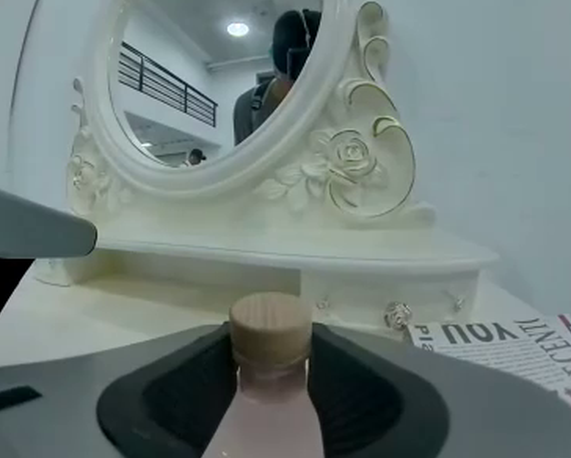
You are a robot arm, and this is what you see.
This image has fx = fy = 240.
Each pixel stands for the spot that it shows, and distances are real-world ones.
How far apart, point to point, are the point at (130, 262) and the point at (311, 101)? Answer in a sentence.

The segment joining the point at (130, 262) and the point at (311, 101) has a length of 40.3 cm.

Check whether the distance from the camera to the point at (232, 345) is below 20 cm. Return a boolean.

true

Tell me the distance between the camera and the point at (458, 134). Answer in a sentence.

The range from the camera to the point at (458, 134) is 27.0 cm.

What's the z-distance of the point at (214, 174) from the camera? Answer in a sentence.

The point at (214, 174) is at a depth of 32.1 cm.

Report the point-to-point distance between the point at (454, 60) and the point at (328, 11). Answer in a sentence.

The point at (454, 60) and the point at (328, 11) are 19.4 cm apart.

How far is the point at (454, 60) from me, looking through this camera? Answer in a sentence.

The estimated depth of the point at (454, 60) from the camera is 25.2 cm.

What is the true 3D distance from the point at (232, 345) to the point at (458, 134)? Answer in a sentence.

The straight-line distance between the point at (232, 345) and the point at (458, 134) is 35.9 cm.

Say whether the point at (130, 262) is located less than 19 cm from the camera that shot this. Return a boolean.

false

